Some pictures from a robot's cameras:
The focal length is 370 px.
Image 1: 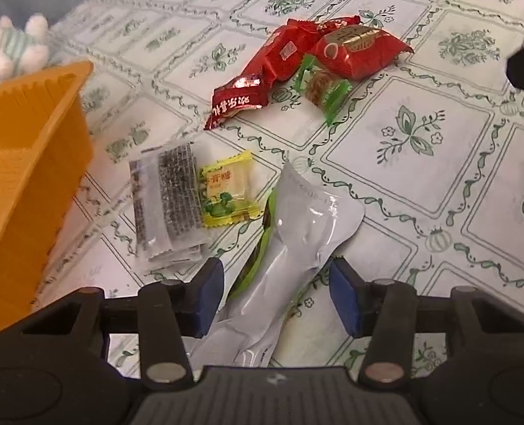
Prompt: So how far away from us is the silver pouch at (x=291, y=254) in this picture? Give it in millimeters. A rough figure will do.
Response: 157mm

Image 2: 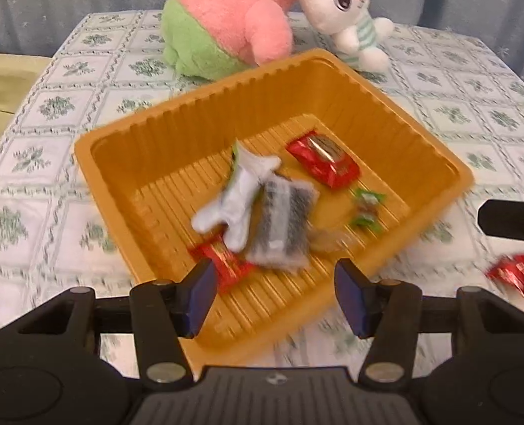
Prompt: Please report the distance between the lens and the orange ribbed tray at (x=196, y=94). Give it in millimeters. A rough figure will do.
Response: 310mm

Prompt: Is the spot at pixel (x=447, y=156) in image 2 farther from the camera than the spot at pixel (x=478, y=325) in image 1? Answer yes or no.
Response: Yes

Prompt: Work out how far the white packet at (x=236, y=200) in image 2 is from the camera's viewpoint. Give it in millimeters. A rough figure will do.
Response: 298mm

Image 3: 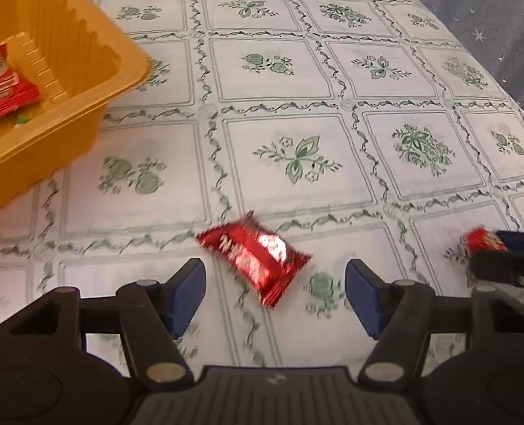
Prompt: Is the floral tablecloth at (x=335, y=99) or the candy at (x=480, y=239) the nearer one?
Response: The candy

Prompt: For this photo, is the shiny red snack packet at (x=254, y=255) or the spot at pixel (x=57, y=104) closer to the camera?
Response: The shiny red snack packet at (x=254, y=255)

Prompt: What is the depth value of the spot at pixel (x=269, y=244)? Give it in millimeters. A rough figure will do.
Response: 179mm

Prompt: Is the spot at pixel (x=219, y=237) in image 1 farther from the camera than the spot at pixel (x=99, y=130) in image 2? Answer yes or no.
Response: No

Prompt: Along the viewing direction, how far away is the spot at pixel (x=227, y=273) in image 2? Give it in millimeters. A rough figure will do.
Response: 273mm

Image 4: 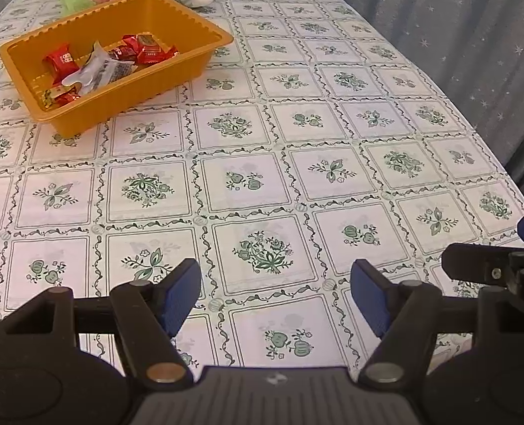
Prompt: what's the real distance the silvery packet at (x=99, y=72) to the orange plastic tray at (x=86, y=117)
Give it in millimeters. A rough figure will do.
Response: 93mm

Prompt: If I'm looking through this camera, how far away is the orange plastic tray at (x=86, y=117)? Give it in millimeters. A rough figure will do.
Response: 383mm

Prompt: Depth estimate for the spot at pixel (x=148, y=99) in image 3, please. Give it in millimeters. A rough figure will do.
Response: 231mm

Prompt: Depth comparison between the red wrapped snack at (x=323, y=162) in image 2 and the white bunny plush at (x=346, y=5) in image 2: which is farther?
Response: The white bunny plush

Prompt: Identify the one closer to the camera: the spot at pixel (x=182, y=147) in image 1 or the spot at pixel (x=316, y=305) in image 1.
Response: The spot at pixel (x=316, y=305) in image 1

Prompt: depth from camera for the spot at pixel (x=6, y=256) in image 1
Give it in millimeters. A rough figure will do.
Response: 183mm

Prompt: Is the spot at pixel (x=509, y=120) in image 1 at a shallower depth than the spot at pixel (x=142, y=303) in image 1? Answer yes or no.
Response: No

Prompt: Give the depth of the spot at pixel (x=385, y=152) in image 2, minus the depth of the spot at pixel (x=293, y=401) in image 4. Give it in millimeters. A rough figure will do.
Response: 288mm

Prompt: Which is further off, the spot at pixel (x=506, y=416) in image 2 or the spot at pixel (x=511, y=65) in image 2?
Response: The spot at pixel (x=511, y=65) in image 2

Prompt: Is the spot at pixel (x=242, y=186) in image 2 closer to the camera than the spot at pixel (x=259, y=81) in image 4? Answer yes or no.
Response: Yes

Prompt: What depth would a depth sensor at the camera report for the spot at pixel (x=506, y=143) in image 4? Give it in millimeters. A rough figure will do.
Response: 1201mm

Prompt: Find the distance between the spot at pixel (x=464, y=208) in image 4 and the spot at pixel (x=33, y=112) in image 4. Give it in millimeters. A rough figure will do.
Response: 498mm

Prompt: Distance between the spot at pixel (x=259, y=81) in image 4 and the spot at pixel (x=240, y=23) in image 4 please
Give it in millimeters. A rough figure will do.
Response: 184mm

